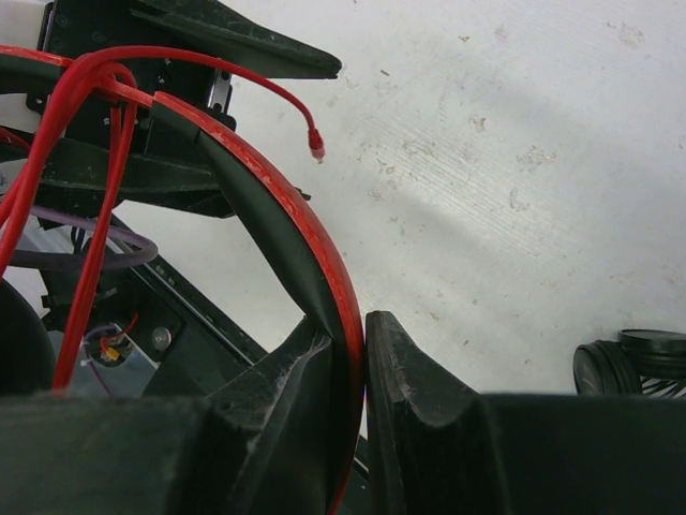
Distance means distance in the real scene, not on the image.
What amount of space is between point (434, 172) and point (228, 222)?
26.4 centimetres

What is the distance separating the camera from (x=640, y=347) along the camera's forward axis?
377 mm

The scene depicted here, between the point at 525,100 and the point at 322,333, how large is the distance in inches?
17.39

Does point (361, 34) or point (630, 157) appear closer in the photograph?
point (630, 157)

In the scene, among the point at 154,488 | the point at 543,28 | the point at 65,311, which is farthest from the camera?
the point at 65,311

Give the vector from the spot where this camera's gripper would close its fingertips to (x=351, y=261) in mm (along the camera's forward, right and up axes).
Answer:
(381, 7, 14)

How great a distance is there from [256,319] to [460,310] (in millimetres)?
245

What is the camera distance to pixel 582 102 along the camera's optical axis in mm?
449

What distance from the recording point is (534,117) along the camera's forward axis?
0.47 metres

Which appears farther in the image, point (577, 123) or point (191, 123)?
point (577, 123)

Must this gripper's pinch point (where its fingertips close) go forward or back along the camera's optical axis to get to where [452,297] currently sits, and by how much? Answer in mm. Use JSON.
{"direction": "forward", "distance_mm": 339}

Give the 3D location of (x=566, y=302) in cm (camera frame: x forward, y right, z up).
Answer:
(44.8, 22.0, -4.4)

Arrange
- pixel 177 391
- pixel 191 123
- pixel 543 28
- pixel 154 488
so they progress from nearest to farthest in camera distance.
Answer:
1. pixel 154 488
2. pixel 191 123
3. pixel 543 28
4. pixel 177 391

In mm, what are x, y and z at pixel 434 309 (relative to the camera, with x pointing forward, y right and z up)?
(495, 98, -55)

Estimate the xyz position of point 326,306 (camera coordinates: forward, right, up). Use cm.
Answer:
(11.6, -0.4, -1.2)

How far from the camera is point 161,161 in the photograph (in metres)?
0.22

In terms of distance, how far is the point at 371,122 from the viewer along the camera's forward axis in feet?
1.73

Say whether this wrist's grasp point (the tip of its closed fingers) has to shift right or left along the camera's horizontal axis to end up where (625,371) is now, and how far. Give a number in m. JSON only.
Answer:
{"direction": "right", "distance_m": 0.231}

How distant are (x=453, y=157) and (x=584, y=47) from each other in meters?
0.16

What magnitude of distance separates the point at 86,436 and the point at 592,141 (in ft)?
1.66

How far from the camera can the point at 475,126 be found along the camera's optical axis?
0.49 m

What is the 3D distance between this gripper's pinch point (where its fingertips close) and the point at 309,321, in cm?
3.2

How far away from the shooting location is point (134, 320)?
62.8 cm

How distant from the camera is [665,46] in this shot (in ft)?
1.39

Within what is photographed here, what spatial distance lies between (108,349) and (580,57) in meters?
0.66

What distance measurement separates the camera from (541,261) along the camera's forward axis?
0.46m

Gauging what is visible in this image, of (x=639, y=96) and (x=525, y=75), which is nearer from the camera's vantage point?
(x=639, y=96)
